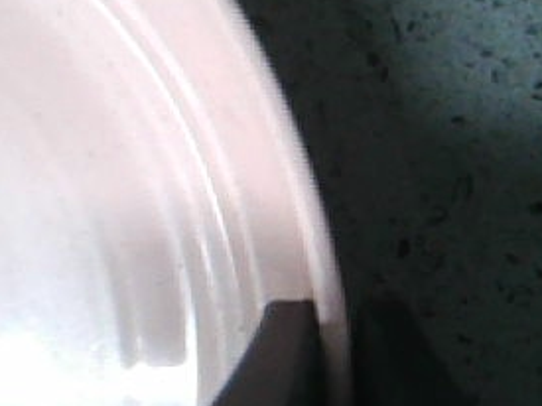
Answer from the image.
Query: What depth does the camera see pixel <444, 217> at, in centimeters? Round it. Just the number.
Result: 13
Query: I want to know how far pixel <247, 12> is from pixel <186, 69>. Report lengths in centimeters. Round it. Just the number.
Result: 1
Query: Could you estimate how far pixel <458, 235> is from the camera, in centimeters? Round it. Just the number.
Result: 13
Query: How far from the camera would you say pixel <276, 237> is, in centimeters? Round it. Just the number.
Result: 13
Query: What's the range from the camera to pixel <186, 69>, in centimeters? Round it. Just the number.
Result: 13
